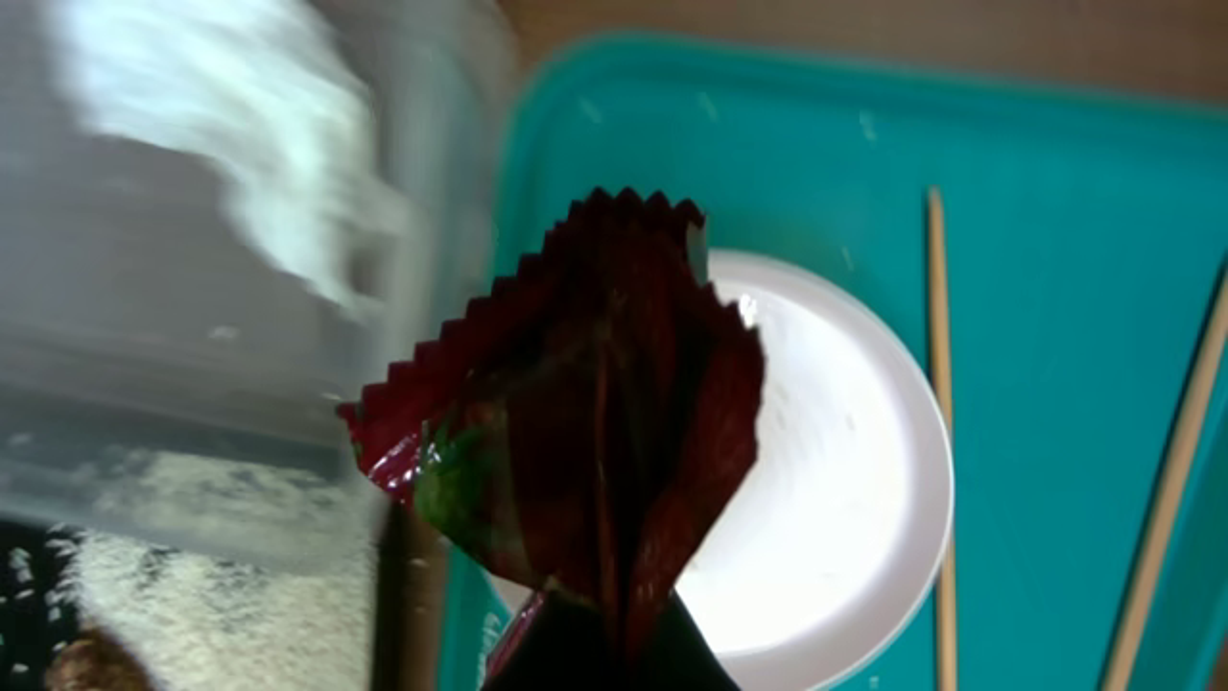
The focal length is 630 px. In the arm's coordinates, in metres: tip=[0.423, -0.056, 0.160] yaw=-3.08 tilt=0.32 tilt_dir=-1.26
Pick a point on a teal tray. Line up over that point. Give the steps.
Teal tray: at (808, 142)
Spot straight below the gripper: (645, 372)
Gap right in the picture ≈ 0.060 m
Gap up in the picture ≈ 0.090 m
Picture right, in the arm's axes = (cos(yaw), sin(yaw)) = (cos(-3.08), sin(-3.08)) = (-0.998, -0.062)
Picture up, in the arm's axes = (-sin(yaw), cos(yaw)) = (0.062, -0.998)
Move = gap right × picture right + gap up × picture up = 0.060 × (-0.998, -0.062) + 0.090 × (0.062, -0.998) = (-0.054, -0.094) m
New position = tip + move = (0.423, -0.056) + (-0.054, -0.094) = (0.369, -0.150) m
Distance to move = √((-0.054)² + (-0.094)²) = 0.108 m
Already lined up (within 0.02 m)? 0.108 ≥ 0.02, so no
